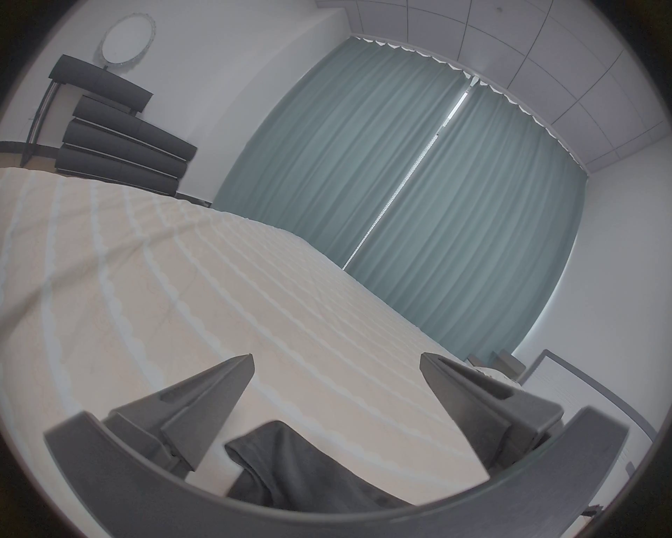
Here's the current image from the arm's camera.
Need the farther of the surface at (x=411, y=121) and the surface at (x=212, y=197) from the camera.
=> The surface at (x=212, y=197).
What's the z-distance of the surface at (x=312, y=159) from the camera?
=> Around 4.8 feet.
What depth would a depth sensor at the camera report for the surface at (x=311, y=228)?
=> Around 4.9 feet.
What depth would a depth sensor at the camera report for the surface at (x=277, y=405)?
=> Around 0.5 feet.
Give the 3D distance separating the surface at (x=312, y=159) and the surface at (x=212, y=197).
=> Around 4.0 feet.
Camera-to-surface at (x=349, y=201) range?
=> Around 4.6 feet.
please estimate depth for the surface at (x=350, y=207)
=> Around 4.6 feet.
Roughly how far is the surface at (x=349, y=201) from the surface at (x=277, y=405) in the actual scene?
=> Around 4.7 feet.
